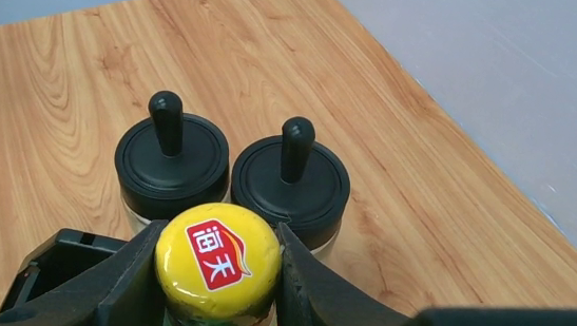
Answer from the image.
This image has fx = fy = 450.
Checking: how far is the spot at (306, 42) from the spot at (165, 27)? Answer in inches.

6.1 in

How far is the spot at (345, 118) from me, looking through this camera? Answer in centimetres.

42.8 cm

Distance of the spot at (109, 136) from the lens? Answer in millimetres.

384 mm

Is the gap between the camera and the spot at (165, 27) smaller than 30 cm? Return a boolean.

false

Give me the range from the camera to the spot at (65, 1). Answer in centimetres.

53.4 cm

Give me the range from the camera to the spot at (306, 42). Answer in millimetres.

497 mm

